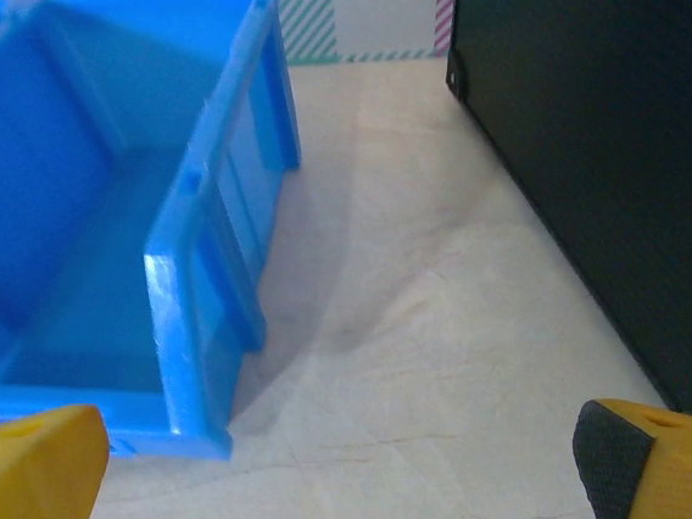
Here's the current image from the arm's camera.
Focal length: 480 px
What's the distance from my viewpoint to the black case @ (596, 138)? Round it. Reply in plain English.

8 inches from the camera.

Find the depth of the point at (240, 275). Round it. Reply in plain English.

8 inches or so.

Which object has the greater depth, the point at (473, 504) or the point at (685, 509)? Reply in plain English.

I think the point at (473, 504).

